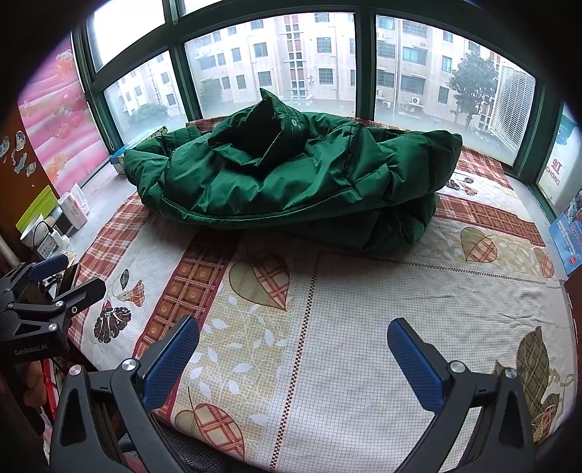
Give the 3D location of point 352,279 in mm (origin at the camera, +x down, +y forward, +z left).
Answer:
(36, 272, -76)

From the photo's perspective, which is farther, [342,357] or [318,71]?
[318,71]

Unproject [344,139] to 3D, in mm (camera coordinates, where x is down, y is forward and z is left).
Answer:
(-137, 248, -65)

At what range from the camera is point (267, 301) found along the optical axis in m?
0.265

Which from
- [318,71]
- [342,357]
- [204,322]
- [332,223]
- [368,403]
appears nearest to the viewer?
[368,403]

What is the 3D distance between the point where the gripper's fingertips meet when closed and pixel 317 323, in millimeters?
123

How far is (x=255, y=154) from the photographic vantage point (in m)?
0.367

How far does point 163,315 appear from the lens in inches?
10.21

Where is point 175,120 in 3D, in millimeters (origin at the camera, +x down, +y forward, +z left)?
(-527, 703, 471)

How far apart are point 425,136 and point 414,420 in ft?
1.094

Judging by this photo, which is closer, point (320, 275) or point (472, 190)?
point (320, 275)

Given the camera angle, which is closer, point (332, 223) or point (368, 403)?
point (368, 403)

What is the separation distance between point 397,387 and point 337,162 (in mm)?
253

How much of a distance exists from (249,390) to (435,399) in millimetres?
195

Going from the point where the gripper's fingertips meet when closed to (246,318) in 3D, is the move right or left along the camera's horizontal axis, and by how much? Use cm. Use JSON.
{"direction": "left", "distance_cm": 5.4}

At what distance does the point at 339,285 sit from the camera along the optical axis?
0.269m

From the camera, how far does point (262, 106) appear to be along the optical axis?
1.024 ft

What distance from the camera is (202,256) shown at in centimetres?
31.9

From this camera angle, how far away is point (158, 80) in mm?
555

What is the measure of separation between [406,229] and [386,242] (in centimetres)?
3.6

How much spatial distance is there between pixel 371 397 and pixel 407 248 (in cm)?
20.9

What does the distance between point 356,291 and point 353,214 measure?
9.5 centimetres

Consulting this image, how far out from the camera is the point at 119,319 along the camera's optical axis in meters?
0.255

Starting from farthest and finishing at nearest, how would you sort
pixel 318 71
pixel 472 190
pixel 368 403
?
pixel 318 71
pixel 472 190
pixel 368 403

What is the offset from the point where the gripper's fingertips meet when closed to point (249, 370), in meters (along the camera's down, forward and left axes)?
(0.091, 0.081, 0.047)

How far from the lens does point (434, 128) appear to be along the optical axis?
0.501 m

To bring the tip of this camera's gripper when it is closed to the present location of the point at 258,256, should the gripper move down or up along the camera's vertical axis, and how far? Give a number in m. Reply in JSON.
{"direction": "up", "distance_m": 0.029}
